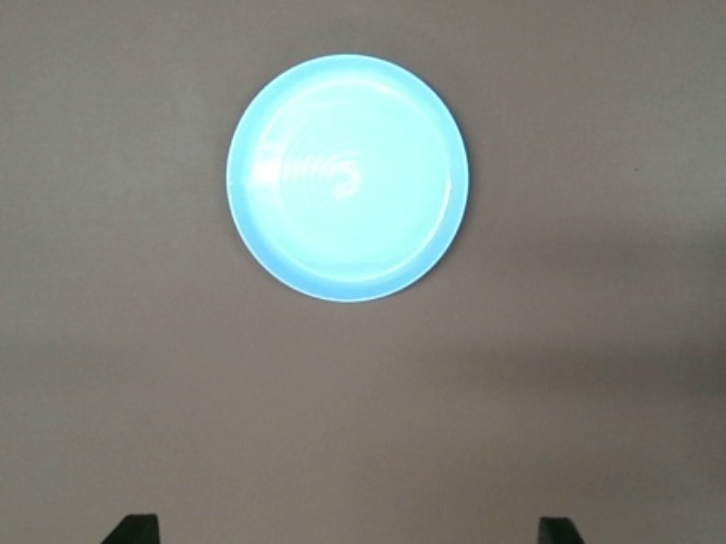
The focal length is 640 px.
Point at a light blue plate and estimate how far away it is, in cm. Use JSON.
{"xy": [348, 177], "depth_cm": 50.1}
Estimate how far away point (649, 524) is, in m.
0.541
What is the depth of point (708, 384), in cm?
51.8
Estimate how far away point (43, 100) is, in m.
0.509
